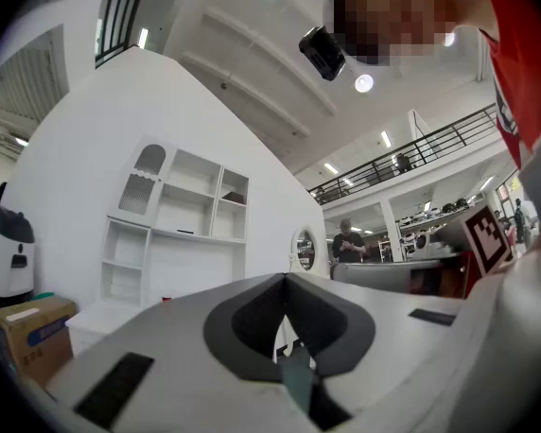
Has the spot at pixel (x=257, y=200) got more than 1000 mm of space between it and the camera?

yes

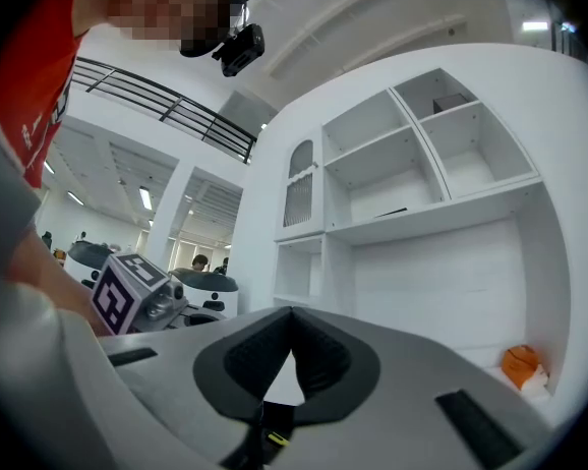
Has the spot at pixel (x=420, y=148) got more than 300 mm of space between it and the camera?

yes

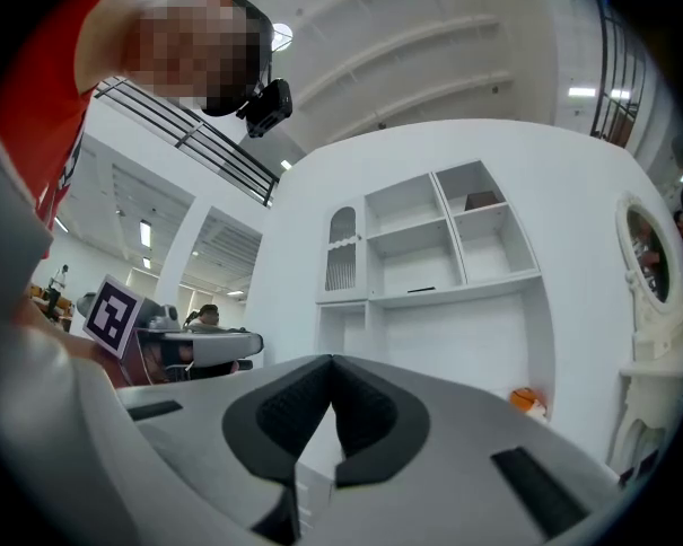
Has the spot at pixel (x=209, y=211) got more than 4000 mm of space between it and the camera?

no

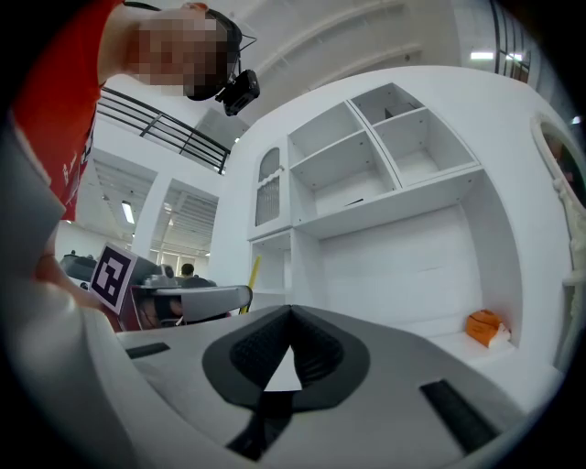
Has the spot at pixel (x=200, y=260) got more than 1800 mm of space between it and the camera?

yes

